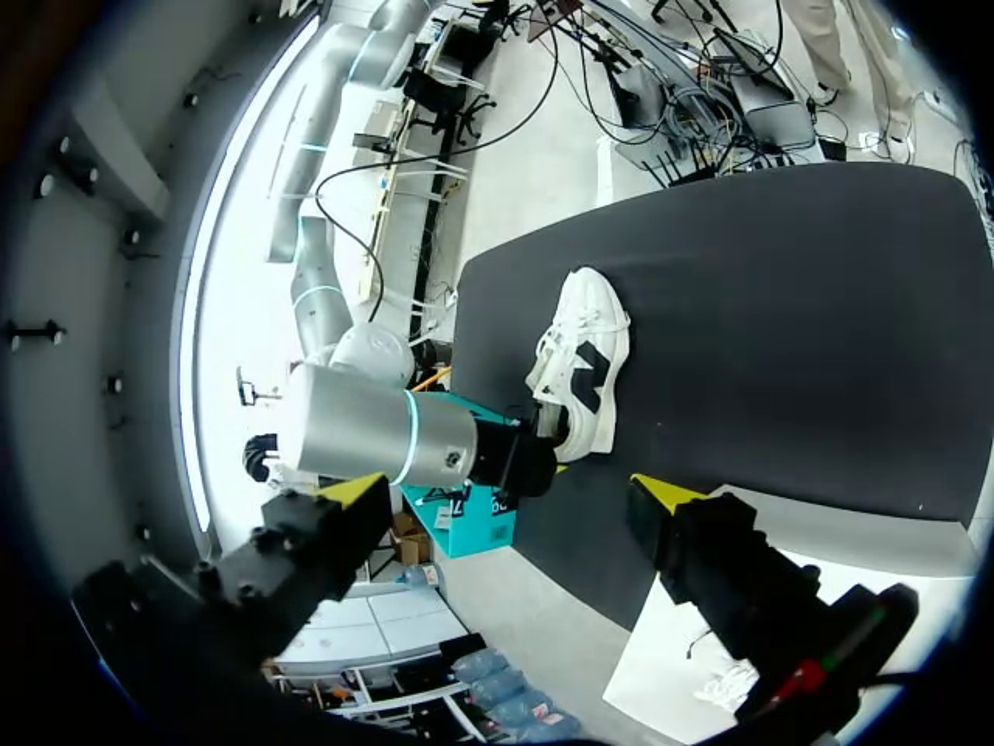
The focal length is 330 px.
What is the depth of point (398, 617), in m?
2.320
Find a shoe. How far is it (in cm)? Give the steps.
Pixel: (581, 353)
Endpoints: (561, 462), (593, 270)
Apparent size = sqrt((593 - 561)**2 + (462 - 270)**2) = 195 px
Physical size ~ 27.5 cm
Distance from the camera = focal length * physical size / apparent size = 330 * 27.5 / 195 = 46.5 cm
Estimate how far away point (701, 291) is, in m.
0.363
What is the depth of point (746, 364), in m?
0.309
